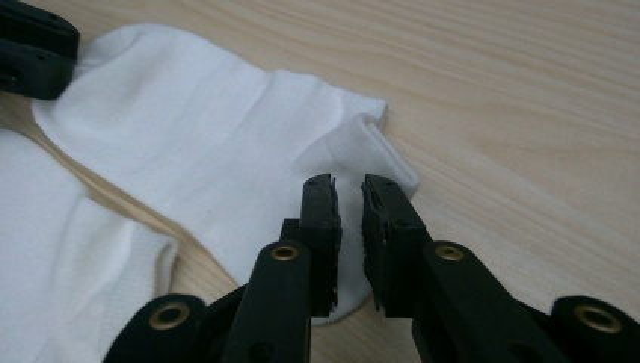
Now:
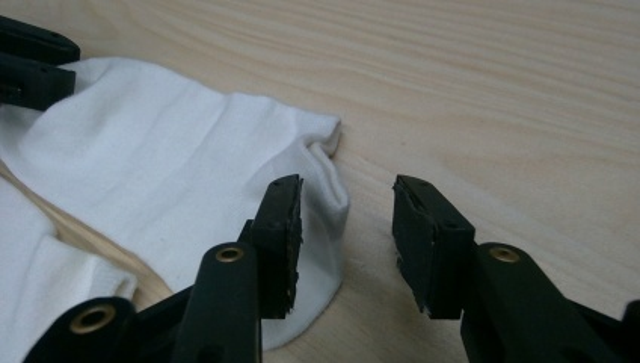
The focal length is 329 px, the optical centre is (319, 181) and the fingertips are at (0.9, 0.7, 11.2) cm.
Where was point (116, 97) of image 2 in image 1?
[152, 65]
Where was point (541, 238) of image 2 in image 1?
[576, 224]
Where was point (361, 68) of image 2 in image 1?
[398, 53]
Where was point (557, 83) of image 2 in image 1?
[591, 79]
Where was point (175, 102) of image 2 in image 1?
[215, 74]
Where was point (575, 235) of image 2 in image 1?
[610, 222]
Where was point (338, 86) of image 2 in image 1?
[376, 69]
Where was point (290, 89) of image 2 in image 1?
[327, 69]
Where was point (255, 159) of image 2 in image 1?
[304, 137]
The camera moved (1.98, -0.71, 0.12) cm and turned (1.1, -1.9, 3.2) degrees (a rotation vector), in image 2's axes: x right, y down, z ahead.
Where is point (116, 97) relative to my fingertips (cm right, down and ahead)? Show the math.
Match in image 1: (152, 65)
Lens distortion: small
With the camera's turn undone = (152, 65) rotated by (-1.1, 1.9, -3.2) degrees = (161, 83)
Parallax in x = 161 - 116 = 45 px
Pixels from centre = 161 - 319 = -158 px
Depth = (focal length * move right - pixels from centre * move ahead) / parallax = (329 * 1.98 - (-158) * 0.12) / 45 = (651.42 - (-18.96)) / 45 = 670.38 / 45 = 14.9 cm
Right of the camera = (x - centre x) * depth / focal length = (116 - 319) * 14.9 / 329 = -9.2 cm
Down from the camera = (y - centre y) * depth / focal length = (97 - 181) * 14.9 / 329 = -3.8 cm
Offset = (right, down, depth) - fingertips = (-9.2, -3.8, 14.9) - (0.9, 0.7, 11.2) = (-10.1, -4.5, 3.7) cm
Would closing now pinch that exact spot? no
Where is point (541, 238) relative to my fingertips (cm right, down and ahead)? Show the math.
Match in image 1: (576, 224)
Lens distortion: small
With the camera's turn undone = (576, 224) rotated by (-1.1, 1.9, -3.2) degrees = (597, 217)
Parallax in x = 597 - 541 = 56 px
Pixels from centre = 597 - 319 = 278 px
Depth = (focal length * move right - pixels from centre * move ahead) / parallax = (329 * 1.98 - 278 * 0.12) / 56 = (651.42 - 33.36) / 56 = 618.06 / 56 = 11.0 cm
Right of the camera = (x - centre x) * depth / focal length = (541 - 319) * 11.0 / 329 = 7.4 cm
Down from the camera = (y - centre y) * depth / focal length = (238 - 181) * 11.0 / 329 = 1.9 cm
Offset = (right, down, depth) - fingertips = (7.4, 1.9, 11.0) - (0.9, 0.7, 11.2) = (6.5, 1.2, -0.2) cm
Would closing now pinch that exact spot? no
